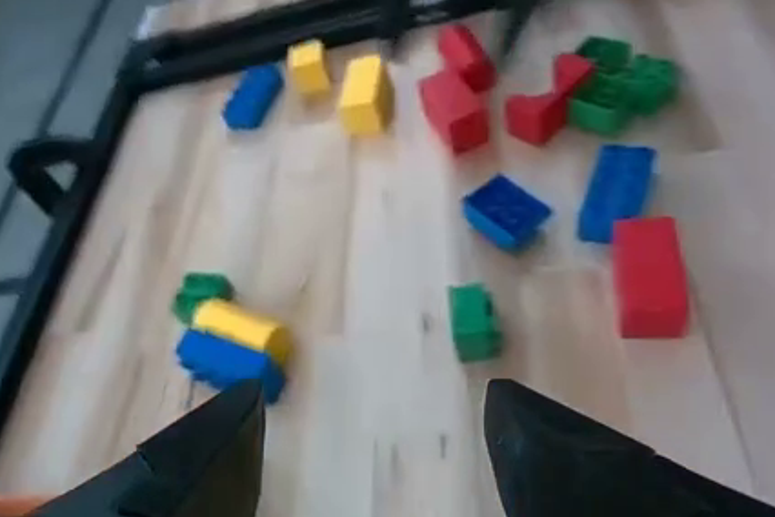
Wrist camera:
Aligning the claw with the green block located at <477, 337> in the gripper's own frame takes 69 millimetres to the right and 69 millimetres down.
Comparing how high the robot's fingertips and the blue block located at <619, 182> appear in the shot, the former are lower.
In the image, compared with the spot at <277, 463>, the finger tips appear higher.
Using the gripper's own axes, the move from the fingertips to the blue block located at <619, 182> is 163 millimetres to the right, 4 millimetres up and 257 millimetres forward.
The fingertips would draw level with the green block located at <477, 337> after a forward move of 195 millimetres.
